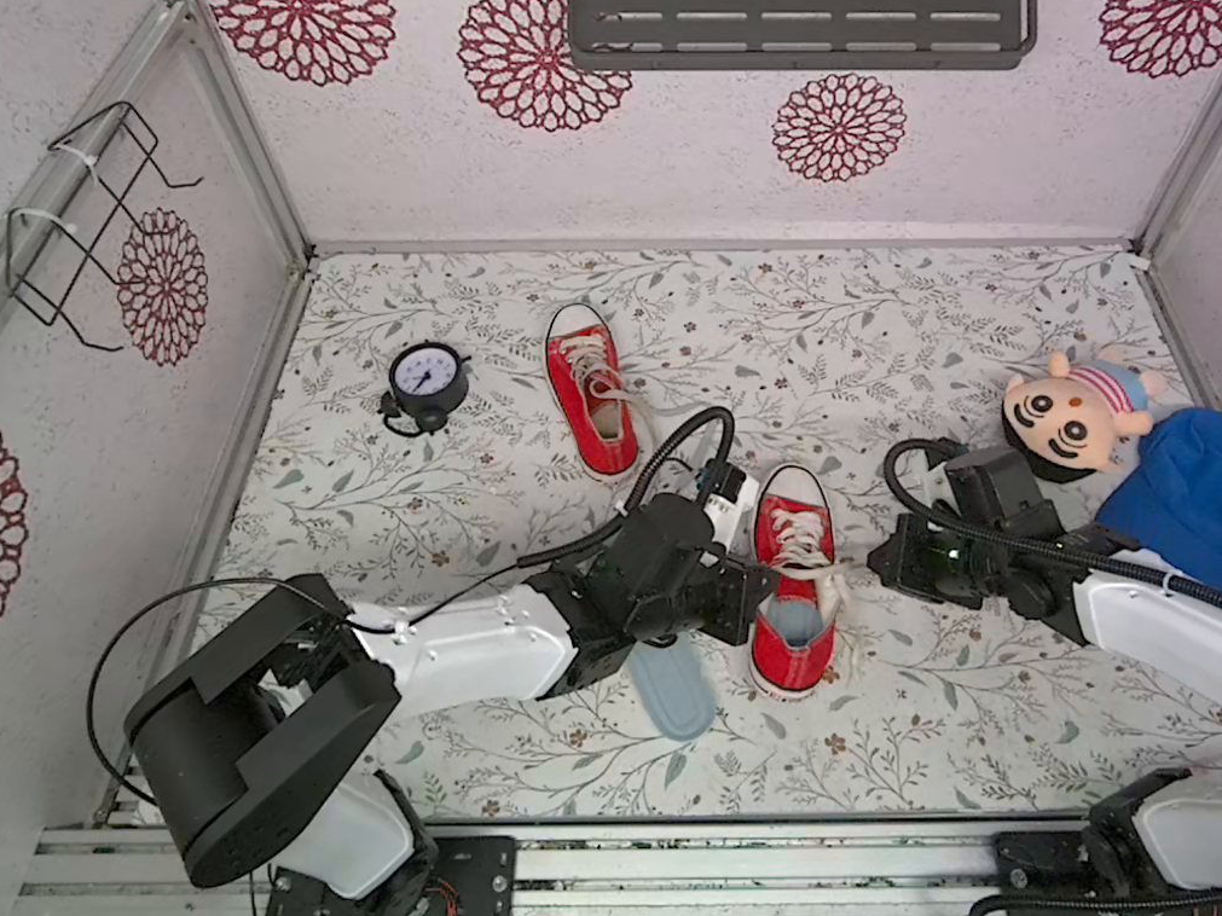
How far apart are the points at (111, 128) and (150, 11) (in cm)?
19.2
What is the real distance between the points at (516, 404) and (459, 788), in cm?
41.9
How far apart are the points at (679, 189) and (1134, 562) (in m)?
0.765
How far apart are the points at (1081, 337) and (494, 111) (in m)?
0.791
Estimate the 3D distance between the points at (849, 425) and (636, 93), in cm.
47.8
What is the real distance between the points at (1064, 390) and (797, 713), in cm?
45.0
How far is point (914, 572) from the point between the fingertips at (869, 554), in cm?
10.7
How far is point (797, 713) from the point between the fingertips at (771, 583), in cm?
12.4
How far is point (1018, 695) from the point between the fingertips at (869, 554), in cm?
18.8
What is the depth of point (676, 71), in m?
1.089
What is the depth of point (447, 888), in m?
0.746
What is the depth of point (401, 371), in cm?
106.8
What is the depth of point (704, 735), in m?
0.831
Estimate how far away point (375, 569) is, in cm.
94.5
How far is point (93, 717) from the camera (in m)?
0.450
